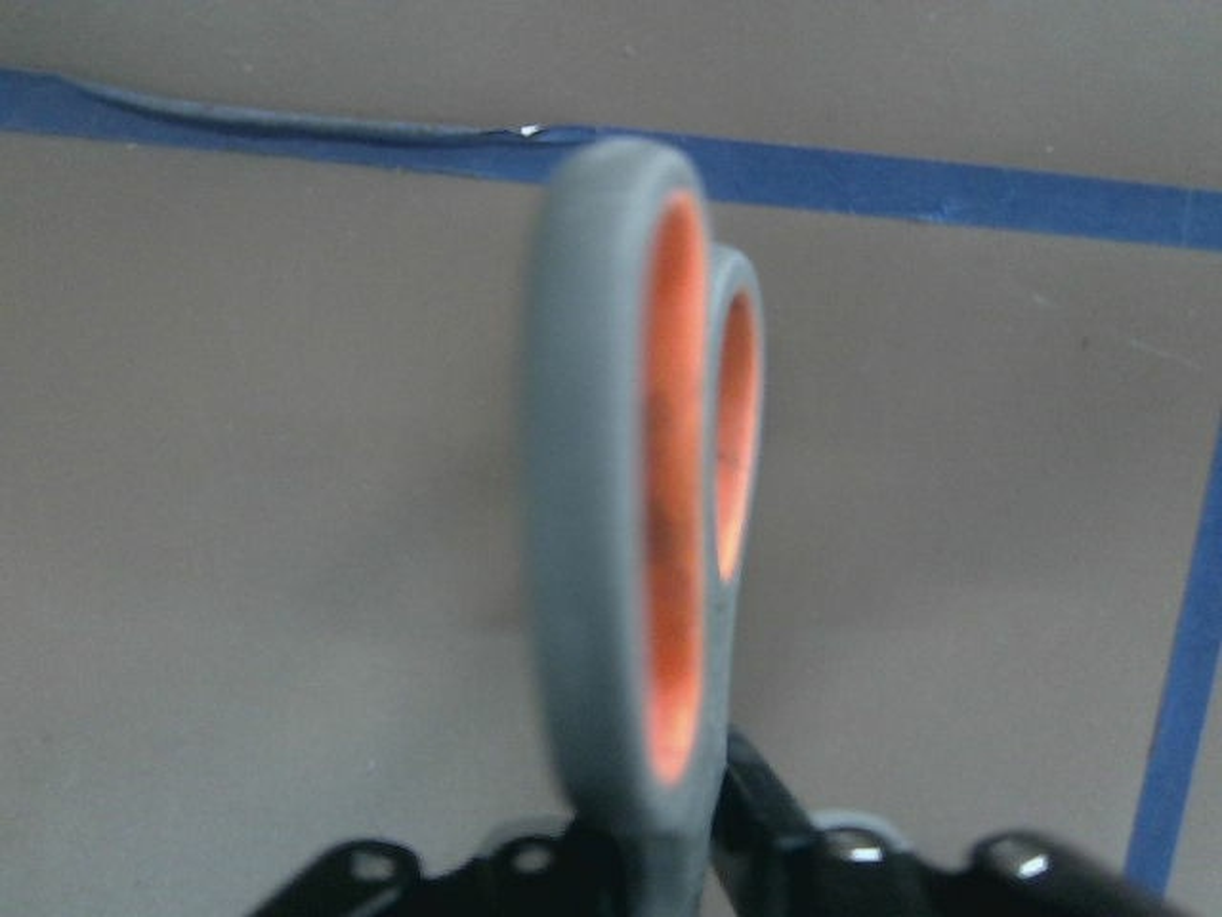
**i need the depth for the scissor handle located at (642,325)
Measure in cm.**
13.0cm

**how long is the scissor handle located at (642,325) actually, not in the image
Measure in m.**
0.107m

